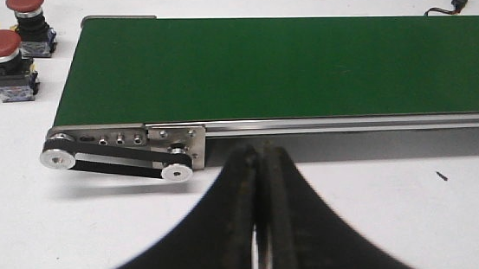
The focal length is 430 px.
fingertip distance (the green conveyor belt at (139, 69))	12.9 inches
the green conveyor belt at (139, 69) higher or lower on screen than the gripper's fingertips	higher
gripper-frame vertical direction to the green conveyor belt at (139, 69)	down
